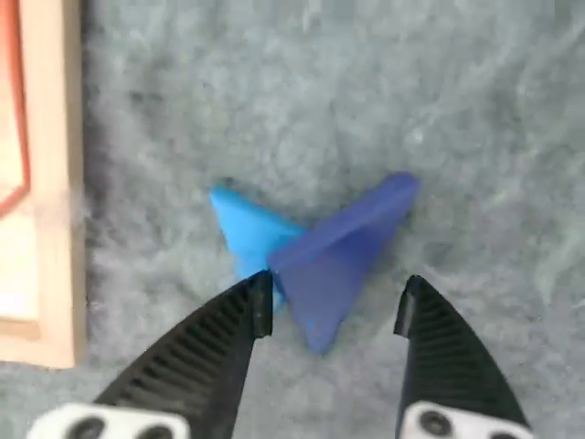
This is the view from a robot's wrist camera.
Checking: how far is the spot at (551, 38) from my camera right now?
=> Approx. 10.4 centimeters.
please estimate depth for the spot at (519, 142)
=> Approx. 11.4 centimeters.
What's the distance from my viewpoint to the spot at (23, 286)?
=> Approx. 12.9 centimeters.
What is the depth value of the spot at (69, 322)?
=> Approx. 12.7 centimeters.
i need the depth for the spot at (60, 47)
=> Approx. 9.7 centimeters.
